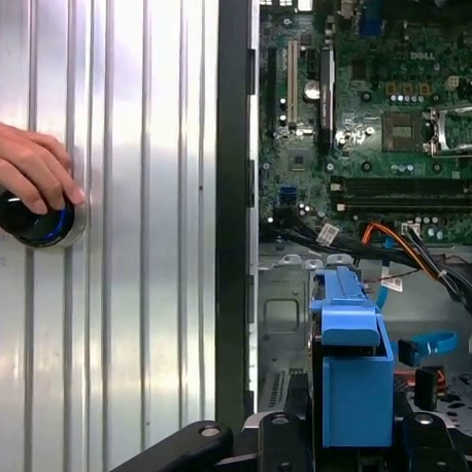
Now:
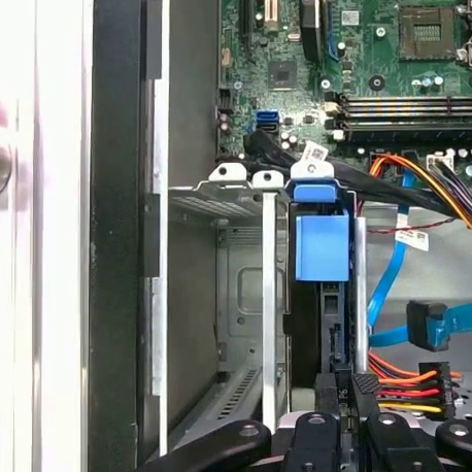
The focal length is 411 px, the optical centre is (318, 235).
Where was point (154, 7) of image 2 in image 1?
[250, 165]
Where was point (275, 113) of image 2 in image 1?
[294, 189]
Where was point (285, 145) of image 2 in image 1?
[302, 212]
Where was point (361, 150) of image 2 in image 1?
[355, 217]
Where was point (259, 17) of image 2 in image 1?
[283, 118]
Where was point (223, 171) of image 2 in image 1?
[287, 259]
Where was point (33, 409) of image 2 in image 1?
[103, 407]
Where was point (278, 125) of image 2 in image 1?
[296, 197]
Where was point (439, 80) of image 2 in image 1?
[410, 167]
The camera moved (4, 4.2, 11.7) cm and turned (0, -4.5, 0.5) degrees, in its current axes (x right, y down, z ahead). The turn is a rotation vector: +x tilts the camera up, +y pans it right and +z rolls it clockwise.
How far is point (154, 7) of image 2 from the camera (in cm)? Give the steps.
Match in image 1: (250, 165)
Lens distortion: small
Without the rotation = (250, 165) rotated by (0, 4.5, -0.5) degrees = (282, 166)
Parallax in y = 166 - 7 = 159 px
Pixels from centre = 166 - 235 = -69 px
Depth = (focal length × move down - pixels from centre × move ahead) / parallax = (411 × 4.2 - (-69) × 11.7) / 159 = (1726.2 - (-807.3)) / 159 = 2533.5 / 159 = 15.9 cm
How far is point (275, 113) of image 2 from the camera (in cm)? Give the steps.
Match in image 1: (294, 189)
Lens distortion: small
Without the rotation = (294, 189) rotated by (0, 4.5, -0.5) degrees = (326, 189)
Parallax in y = 189 - 113 = 76 px
Pixels from centre = 189 - 235 = -46 px
Depth = (focal length × move down - pixels from centre × move ahead) / parallax = (411 × 4.2 - (-46) × 11.7) / 76 = (1726.2 - (-538.2)) / 76 = 2264.4 / 76 = 29.8 cm
